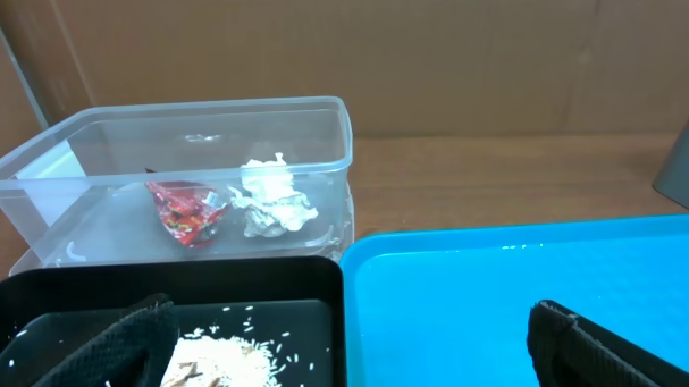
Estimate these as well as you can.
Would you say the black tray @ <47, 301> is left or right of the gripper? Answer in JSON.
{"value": "left"}
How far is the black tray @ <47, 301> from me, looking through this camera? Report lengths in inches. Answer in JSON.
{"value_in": 11.8}
